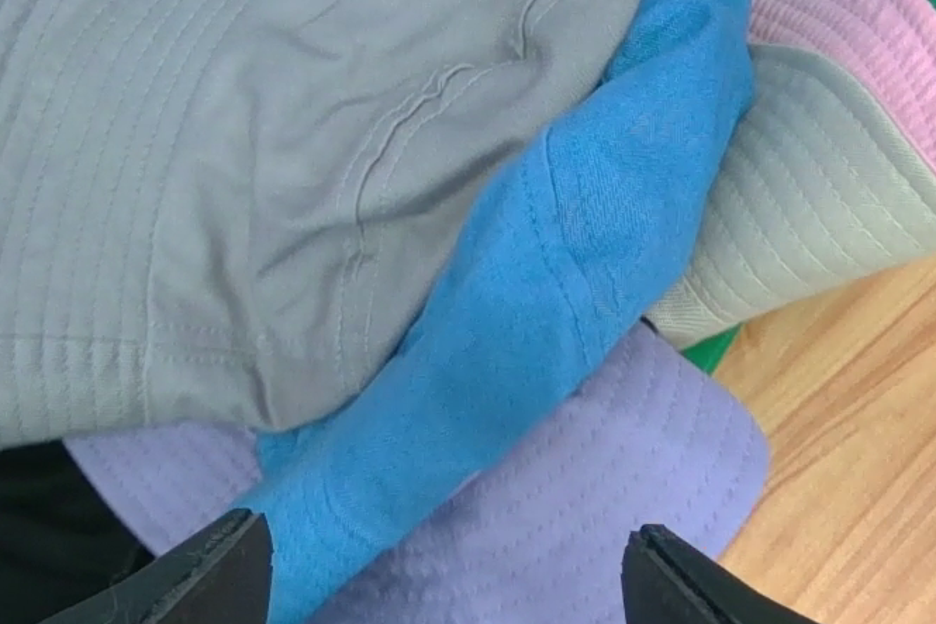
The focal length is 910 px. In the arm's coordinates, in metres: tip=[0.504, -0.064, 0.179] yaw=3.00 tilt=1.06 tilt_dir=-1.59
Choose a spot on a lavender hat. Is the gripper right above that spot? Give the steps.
Lavender hat: pixel (480, 612)
Going straight down, the gripper lands at: (503, 562)
Offset right in the image ≈ -0.007 m
Offset up in the image ≈ -0.011 m
Image right, in the arm's axes = (cos(yaw), sin(yaw)) = (cos(3.00), sin(3.00)) = (-0.990, 0.141)
Image up, in the arm's axes = (-sin(yaw), cos(yaw)) = (-0.141, -0.990)
Move = offset right × image right + offset up × image up = -0.007 × (-0.990, 0.141) + (-0.011) × (-0.141, -0.990) = (0.008, 0.010) m
Goal = tip + move = (0.504, -0.064) + (0.008, 0.010) = (0.512, -0.054) m
Length of the move = √(0.008² + 0.010²) = 0.013 m
Lined up (within 0.02 m)? 0.013 < 0.02, so yes
